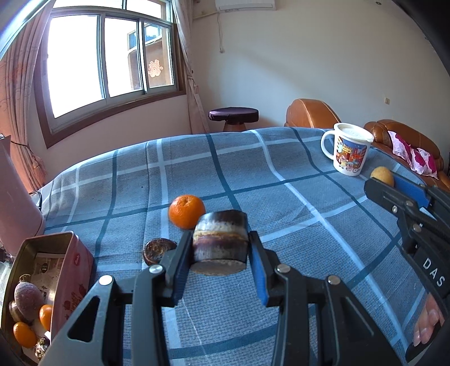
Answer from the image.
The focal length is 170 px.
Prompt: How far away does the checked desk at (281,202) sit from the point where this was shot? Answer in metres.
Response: The checked desk at (281,202) is at a depth of 0.247 m.

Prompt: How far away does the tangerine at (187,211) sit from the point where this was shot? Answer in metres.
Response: The tangerine at (187,211) is at a depth of 0.204 m.

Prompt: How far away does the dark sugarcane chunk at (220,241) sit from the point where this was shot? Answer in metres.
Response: The dark sugarcane chunk at (220,241) is at a depth of 0.096 m.

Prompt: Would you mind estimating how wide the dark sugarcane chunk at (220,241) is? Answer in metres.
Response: To fit around the dark sugarcane chunk at (220,241), the fingers should spread 0.035 m.

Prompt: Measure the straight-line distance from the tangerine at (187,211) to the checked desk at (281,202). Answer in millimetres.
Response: The distance from the tangerine at (187,211) to the checked desk at (281,202) is 139 mm.

